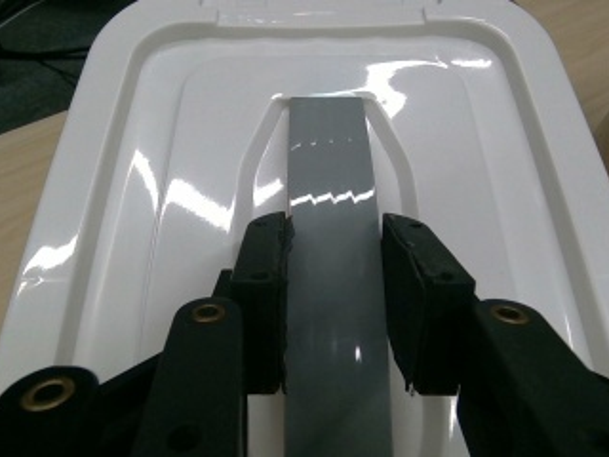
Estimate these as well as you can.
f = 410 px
How far away from the viewer does the surface at (x=410, y=412) sit (cm)? Answer: 9.1 centimetres
Range to the surface at (x=459, y=63) (cm)? Answer: 14.5 centimetres
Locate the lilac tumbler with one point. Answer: no lilac tumbler in view
Find a glossy white lid and give the pixel. Answer: (x=134, y=208)
